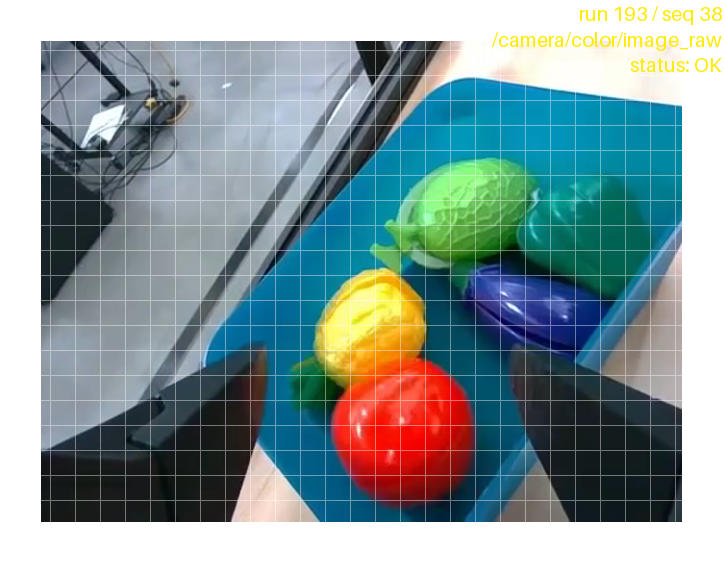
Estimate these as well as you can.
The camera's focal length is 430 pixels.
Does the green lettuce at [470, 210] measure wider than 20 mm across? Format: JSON {"answer": true}
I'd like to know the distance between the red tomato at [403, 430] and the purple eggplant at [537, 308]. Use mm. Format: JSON {"answer_mm": 75}
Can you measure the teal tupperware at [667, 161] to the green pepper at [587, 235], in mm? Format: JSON {"answer_mm": 40}
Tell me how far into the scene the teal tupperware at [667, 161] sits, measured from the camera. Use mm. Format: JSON {"answer_mm": 167}
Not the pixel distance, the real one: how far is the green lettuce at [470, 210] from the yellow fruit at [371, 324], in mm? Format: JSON {"answer_mm": 71}
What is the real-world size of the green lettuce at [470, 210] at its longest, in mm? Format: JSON {"answer_mm": 69}
